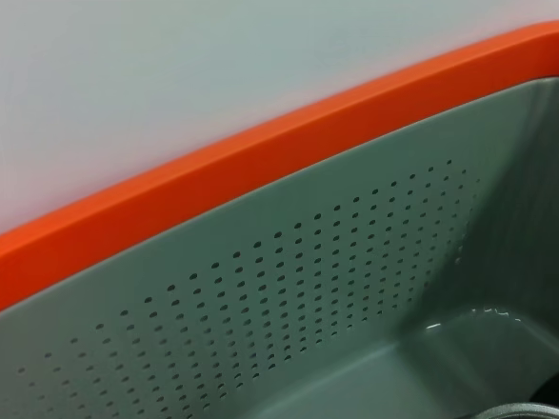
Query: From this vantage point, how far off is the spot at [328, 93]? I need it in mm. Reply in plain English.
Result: Maybe 227 mm.
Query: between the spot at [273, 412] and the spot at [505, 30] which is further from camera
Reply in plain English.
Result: Looks like the spot at [273, 412].
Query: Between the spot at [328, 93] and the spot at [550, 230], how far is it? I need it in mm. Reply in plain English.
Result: Approximately 161 mm.
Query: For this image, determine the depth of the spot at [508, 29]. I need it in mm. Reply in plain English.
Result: The spot at [508, 29] sits about 255 mm away.
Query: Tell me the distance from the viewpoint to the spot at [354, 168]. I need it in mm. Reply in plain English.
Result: About 242 mm from the camera.
